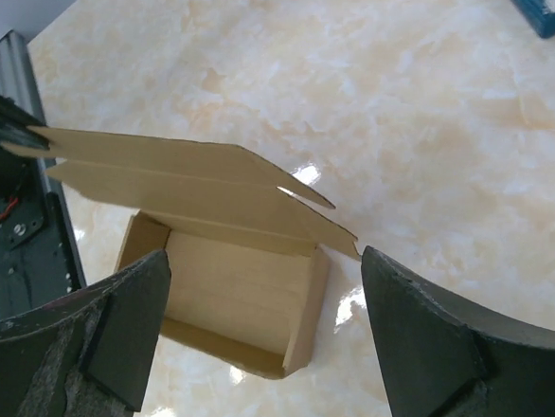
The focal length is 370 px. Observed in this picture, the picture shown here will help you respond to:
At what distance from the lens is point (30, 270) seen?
0.45 meters

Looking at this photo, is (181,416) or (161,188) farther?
(181,416)

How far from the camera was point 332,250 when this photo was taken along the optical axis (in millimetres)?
325

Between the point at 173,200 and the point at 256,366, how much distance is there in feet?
0.46

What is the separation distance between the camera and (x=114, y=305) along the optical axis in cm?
9.5

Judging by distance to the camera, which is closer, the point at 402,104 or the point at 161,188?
the point at 161,188

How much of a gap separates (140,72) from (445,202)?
404mm

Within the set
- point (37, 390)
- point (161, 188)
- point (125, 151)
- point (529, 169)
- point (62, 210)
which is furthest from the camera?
point (62, 210)

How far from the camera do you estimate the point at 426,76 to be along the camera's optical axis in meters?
0.34

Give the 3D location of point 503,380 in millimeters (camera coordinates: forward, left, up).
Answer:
(60, -37, -28)

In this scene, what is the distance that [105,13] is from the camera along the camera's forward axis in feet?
1.80

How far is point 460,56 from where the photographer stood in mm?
329

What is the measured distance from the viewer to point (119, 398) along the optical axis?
0.10 m

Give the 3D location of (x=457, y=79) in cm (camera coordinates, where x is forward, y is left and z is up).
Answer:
(32.5, -15.9, 11.4)

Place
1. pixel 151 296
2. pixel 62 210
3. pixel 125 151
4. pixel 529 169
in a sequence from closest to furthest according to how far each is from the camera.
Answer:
pixel 151 296, pixel 125 151, pixel 529 169, pixel 62 210

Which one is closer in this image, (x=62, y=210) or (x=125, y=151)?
(x=125, y=151)

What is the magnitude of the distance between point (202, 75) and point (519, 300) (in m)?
0.39

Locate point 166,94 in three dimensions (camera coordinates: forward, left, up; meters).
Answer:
(0.454, 0.137, 0.140)

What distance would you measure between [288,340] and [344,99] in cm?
23.0

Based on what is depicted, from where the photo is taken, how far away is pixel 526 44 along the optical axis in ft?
1.02

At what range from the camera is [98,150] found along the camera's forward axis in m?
0.22

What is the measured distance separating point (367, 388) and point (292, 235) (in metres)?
0.13
